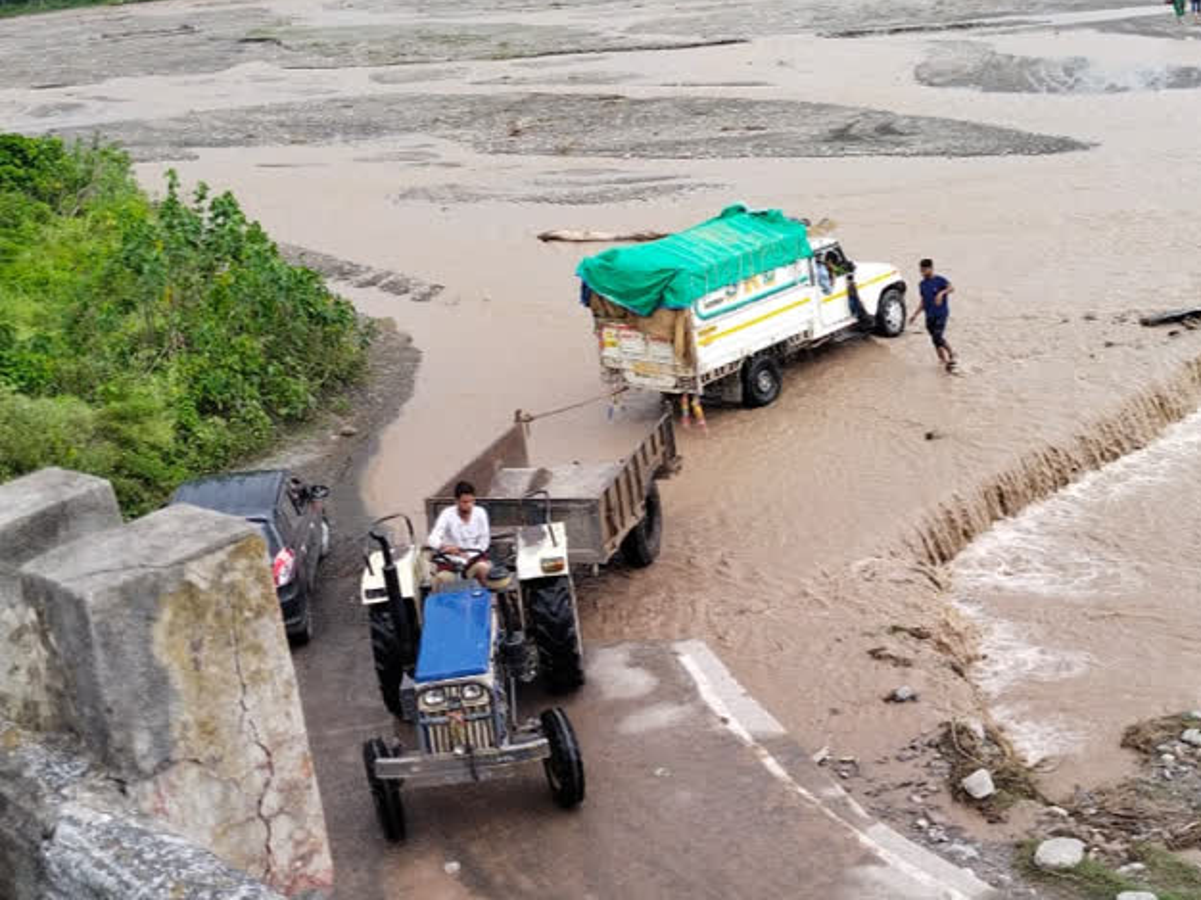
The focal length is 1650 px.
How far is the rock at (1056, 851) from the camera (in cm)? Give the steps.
Edges: (1033, 853), (1086, 852)
Actual span ≈ 34.4 cm
Span in pixels = √((1086 - 1033)² + (853 - 852)²) = 53 px
Distance from the camera = focal length × actual span / span in pixels = 1650 × 34.4 / 53 = 1070.9 cm
